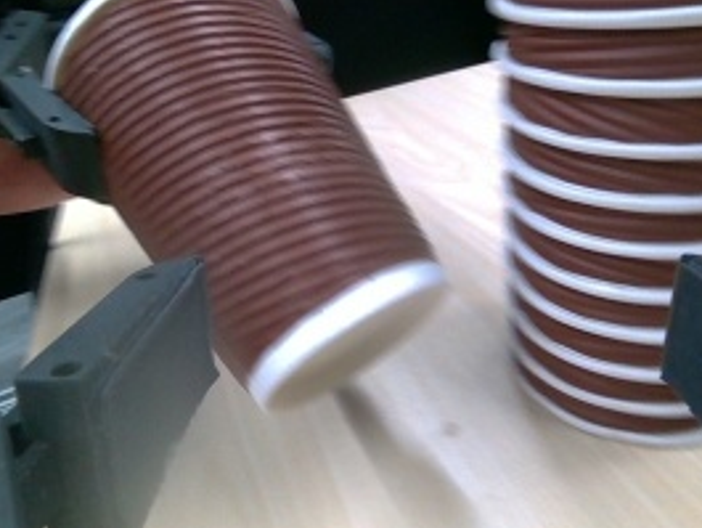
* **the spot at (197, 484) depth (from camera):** 7.6 in
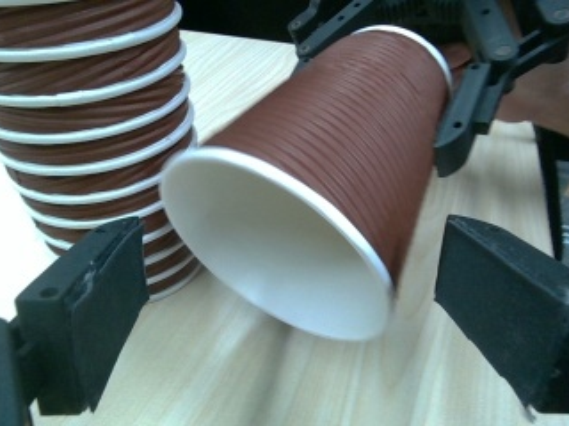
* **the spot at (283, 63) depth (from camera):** 18.8 in
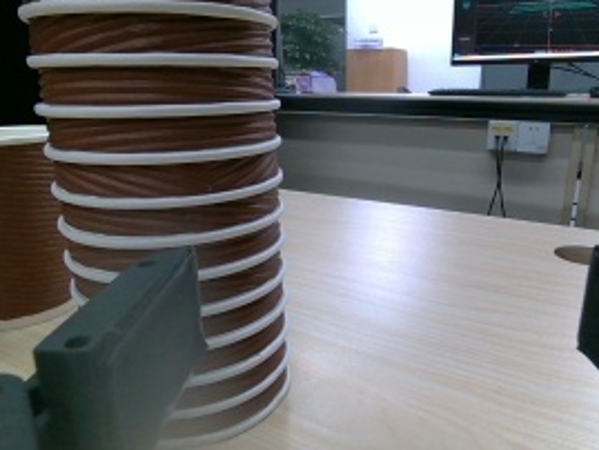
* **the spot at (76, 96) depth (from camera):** 6.4 in
